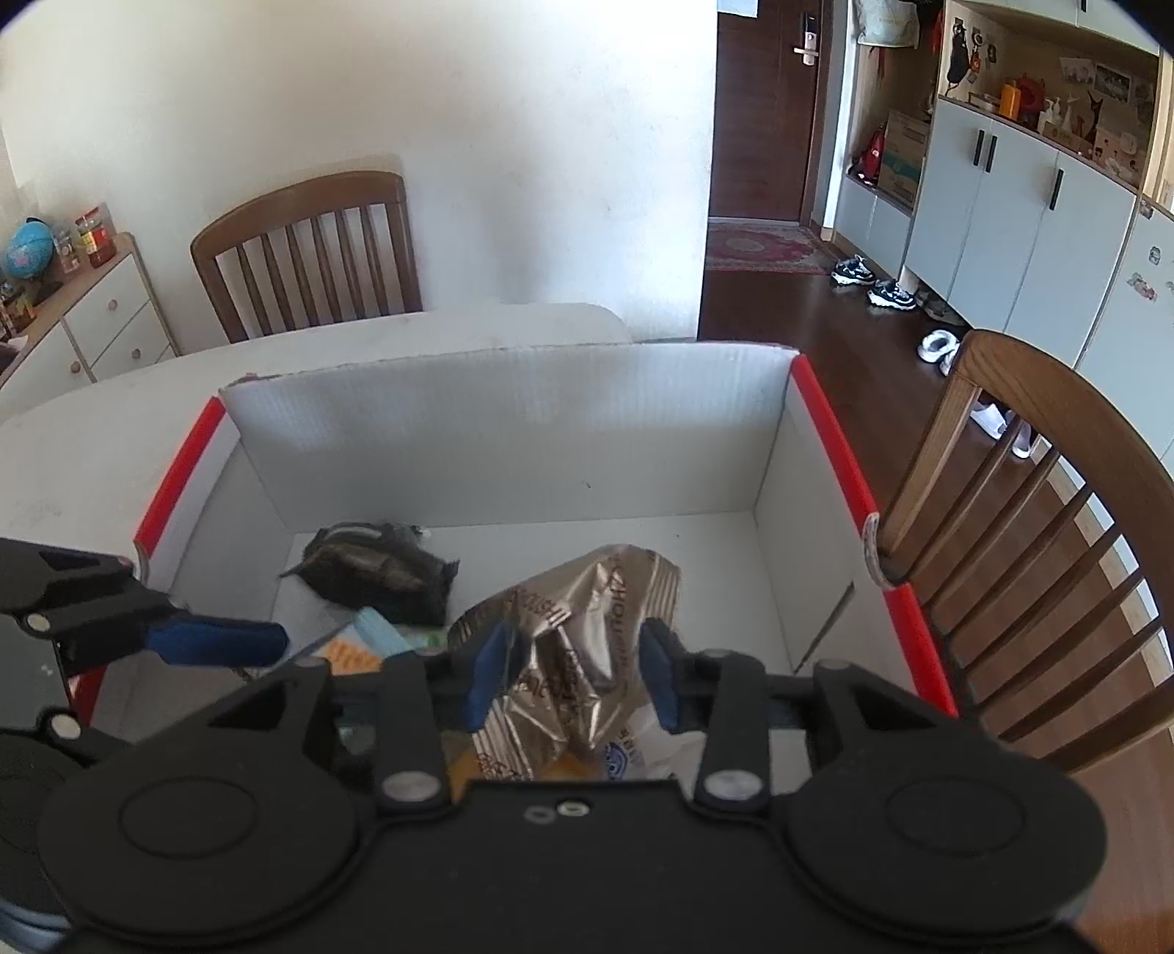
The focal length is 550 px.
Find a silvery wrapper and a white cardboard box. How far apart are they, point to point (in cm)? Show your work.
Silvery wrapper: at (577, 617), depth ~ 14.7 cm
White cardboard box: at (706, 455), depth ~ 26.2 cm
Difference in the image plane ~ 8.4 cm
Depth difference = 26.2 - 14.7 = 11.5 cm
Straight-line distance = sqrt(difference in the image plane**2 + depth difference**2) = sqrt(8.4**2 + 11.5**2) = 14.2 cm
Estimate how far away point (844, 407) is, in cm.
153.5
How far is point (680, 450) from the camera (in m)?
0.259
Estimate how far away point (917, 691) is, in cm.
12.6
